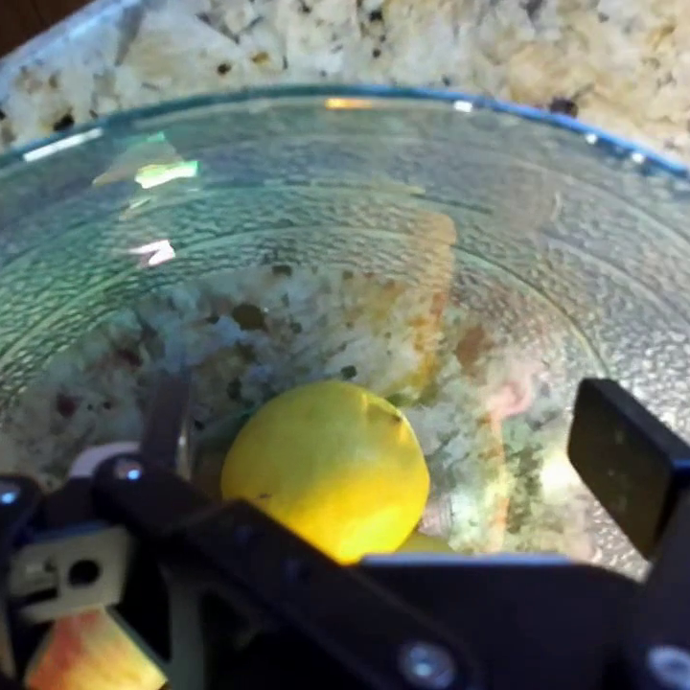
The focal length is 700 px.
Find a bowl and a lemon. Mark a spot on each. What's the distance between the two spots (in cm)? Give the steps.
Bowl: at (434, 247), depth ≈ 18.3 cm
Lemon: at (323, 463), depth ≈ 19.2 cm
Difference across the image ≈ 6.4 cm
Depth difference = 19.2 − 18.3 = 0.9 cm
Distance = √(difference across the image² + depth difference²) = √(6.4² + 0.9²) = 6.5 cm
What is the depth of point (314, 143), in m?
0.141
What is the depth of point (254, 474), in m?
0.199
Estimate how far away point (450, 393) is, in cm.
24.5
